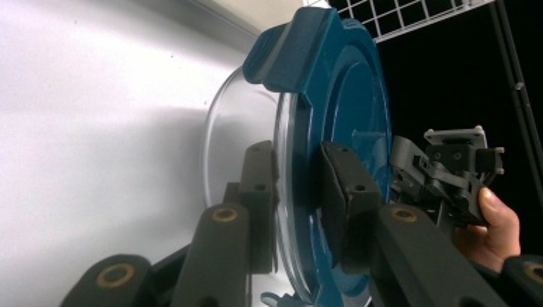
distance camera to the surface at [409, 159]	9 inches
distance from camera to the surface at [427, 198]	10 inches
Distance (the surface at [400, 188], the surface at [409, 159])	2 inches
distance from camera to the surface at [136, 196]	6 inches
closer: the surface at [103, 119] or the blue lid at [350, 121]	the surface at [103, 119]
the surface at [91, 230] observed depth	5 inches
